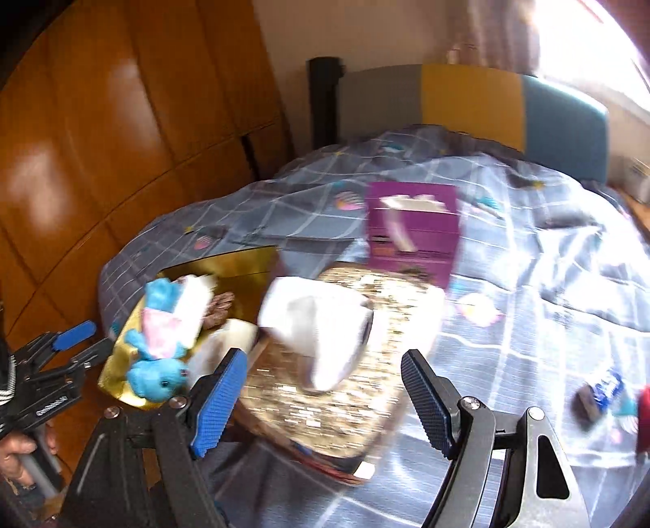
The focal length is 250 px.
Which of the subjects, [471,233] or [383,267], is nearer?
[383,267]

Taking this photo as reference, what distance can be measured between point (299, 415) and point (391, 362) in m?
0.067

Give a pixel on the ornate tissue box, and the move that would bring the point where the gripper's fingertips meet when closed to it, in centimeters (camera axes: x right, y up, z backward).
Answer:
[325, 398], offset (0.0, -3.4, -1.2)

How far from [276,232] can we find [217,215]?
0.286m

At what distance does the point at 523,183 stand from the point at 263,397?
0.742m

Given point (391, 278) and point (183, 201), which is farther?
point (183, 201)

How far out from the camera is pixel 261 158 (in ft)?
3.931

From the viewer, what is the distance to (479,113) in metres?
0.564

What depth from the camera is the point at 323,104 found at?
0.934 meters

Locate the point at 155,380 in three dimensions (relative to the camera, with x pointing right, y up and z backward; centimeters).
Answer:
(-18.4, -10.6, -21.6)

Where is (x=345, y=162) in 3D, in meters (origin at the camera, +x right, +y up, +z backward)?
(0.066, 0.344, -0.649)

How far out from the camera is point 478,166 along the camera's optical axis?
1.636 feet

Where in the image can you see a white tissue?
(317, 325)

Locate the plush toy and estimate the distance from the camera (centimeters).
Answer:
[158,366], 22.5 centimeters

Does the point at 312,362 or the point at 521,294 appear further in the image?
the point at 521,294

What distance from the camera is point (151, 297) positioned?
0.833 ft

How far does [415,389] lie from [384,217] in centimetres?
17.1

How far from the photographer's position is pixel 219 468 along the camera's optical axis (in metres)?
0.195

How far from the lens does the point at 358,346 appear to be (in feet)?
0.535

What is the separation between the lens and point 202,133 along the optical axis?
2.934ft
